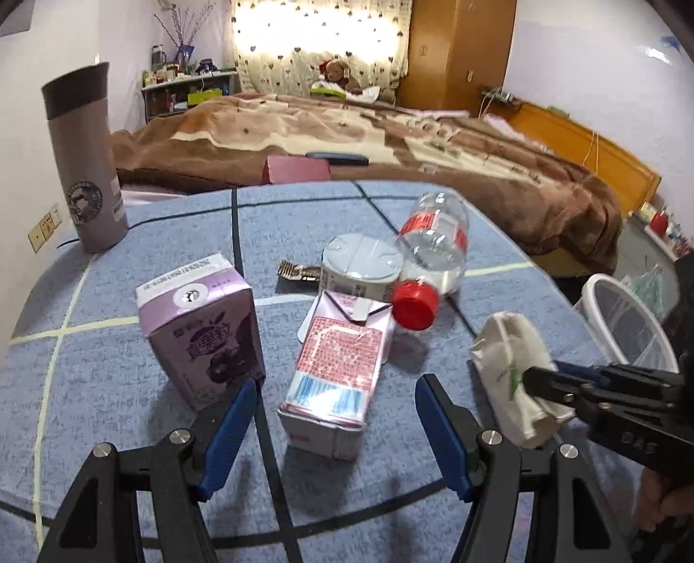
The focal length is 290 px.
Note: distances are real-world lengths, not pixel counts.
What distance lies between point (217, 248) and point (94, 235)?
5.79 inches

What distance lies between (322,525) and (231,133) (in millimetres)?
827

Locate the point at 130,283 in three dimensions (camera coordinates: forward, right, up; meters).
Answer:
(0.199, -0.186, 0.002)

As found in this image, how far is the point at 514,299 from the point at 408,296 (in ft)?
0.472

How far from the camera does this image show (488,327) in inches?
6.90

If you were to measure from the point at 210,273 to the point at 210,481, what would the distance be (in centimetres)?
8.9

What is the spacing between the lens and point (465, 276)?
26.2 centimetres

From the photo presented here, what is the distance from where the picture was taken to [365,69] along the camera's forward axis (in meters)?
2.062

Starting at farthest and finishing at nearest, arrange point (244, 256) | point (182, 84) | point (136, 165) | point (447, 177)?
point (182, 84), point (447, 177), point (136, 165), point (244, 256)

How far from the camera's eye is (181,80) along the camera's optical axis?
4.833 ft

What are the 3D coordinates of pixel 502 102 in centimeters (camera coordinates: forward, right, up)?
(155.9, 111.6, 130.0)

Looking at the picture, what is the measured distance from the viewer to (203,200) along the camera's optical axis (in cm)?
31.3

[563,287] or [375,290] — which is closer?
[375,290]

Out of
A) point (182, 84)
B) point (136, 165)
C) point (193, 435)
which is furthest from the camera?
point (182, 84)

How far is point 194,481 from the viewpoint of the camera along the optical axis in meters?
0.053

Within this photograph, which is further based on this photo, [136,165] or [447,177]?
[447,177]

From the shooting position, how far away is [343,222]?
0.304m

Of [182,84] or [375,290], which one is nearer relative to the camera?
[375,290]

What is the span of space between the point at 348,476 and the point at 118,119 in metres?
2.080

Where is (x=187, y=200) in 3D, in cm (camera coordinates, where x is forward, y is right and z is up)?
(31.4, -19.7, 10.6)

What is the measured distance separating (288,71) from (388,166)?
2092 mm

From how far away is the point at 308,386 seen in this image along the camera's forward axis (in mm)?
109

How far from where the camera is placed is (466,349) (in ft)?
0.644
